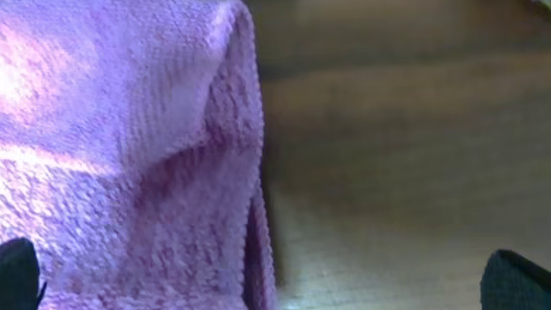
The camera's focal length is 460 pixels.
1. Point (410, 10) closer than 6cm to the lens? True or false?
false
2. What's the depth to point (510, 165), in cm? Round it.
14cm
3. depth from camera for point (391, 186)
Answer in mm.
139mm
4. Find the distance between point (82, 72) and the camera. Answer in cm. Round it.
13cm
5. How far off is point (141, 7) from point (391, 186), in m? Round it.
0.09m
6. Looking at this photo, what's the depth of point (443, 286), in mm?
138mm
